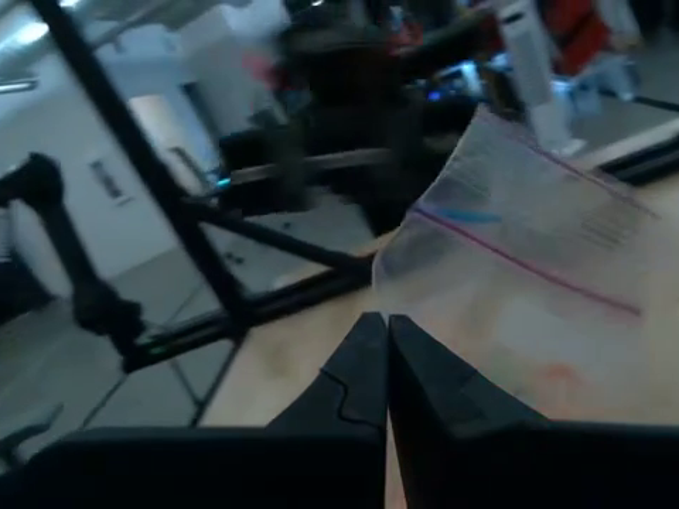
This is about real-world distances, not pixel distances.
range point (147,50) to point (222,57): 0.71 meters
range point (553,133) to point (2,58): 4.97 meters
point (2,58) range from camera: 4.37 meters
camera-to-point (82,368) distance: 3.27 meters
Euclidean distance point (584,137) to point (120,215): 4.57 meters
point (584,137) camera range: 2.93 meters
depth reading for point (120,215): 5.10 meters
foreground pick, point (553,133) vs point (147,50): Point (553,133)
